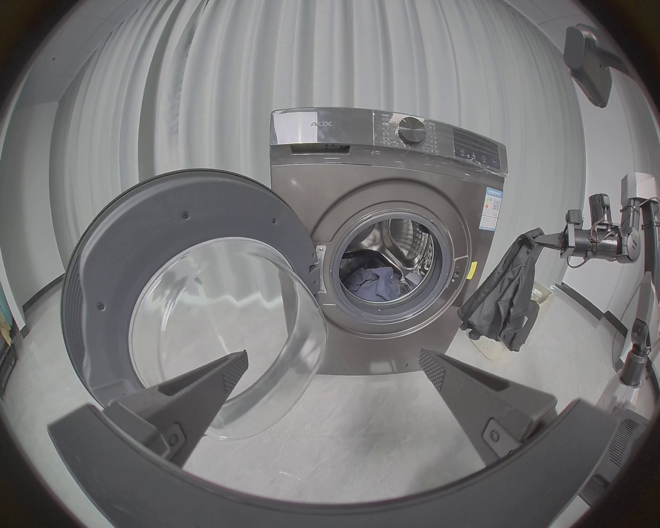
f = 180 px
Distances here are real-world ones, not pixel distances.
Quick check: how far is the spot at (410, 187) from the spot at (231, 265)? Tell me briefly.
Approximately 38 cm.
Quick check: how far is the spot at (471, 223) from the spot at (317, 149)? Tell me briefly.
Approximately 42 cm.
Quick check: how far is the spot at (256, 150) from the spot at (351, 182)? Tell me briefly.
Approximately 67 cm.
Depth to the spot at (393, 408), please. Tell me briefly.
Depth: 50 cm.
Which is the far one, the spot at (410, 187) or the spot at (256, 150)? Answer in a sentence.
The spot at (256, 150) is the more distant one.
